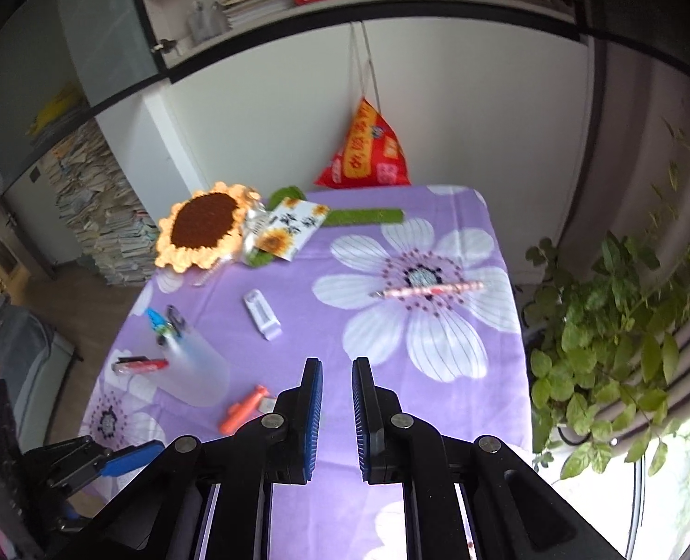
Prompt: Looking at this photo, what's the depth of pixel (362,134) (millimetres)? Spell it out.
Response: five hundred six millimetres

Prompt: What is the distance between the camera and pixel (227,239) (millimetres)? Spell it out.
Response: four hundred twenty-one millimetres

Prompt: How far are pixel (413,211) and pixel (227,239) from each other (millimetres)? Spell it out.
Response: two hundred ninety-five millimetres

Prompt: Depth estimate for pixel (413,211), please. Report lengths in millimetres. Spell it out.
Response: four hundred twenty-nine millimetres

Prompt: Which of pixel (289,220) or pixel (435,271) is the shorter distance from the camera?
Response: pixel (435,271)

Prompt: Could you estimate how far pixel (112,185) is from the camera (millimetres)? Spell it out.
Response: eight hundred millimetres

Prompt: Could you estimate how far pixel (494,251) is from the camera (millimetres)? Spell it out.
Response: three hundred forty-six millimetres

